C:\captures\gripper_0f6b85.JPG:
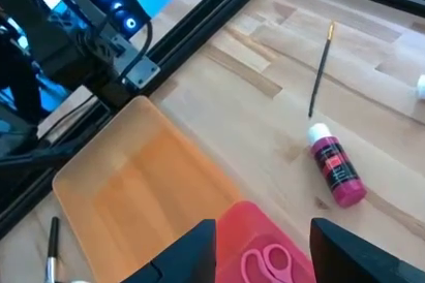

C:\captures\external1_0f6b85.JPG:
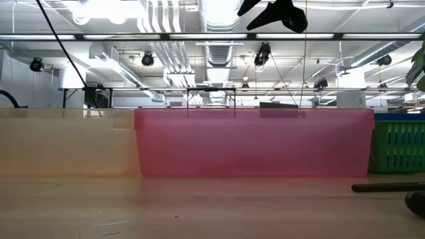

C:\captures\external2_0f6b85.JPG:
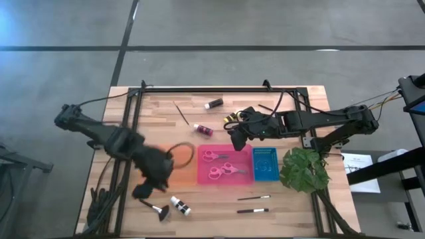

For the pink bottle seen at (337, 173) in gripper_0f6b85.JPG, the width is three centimetres.
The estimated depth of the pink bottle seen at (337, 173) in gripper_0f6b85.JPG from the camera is thirty-five centimetres.
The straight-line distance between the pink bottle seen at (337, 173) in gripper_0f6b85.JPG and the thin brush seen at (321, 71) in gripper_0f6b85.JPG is eighteen centimetres.
